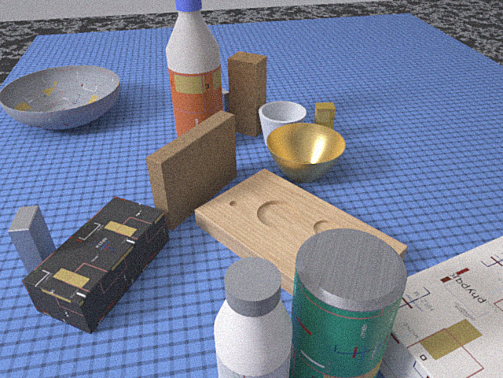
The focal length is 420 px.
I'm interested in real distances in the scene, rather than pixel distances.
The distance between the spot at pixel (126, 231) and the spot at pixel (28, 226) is 0.082 m.
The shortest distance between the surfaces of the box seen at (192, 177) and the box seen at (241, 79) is 0.096 m.
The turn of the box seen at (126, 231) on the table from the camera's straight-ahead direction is 24 deg.
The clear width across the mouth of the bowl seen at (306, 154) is 0.092 m.
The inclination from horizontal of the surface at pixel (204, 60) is 89 deg.
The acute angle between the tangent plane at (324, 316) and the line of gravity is 0 deg.
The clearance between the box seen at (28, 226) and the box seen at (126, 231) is 0.004 m.
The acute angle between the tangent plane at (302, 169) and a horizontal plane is 67 deg.
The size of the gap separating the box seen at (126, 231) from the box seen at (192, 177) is 0.013 m.
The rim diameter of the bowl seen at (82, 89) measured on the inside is 0.169 m.
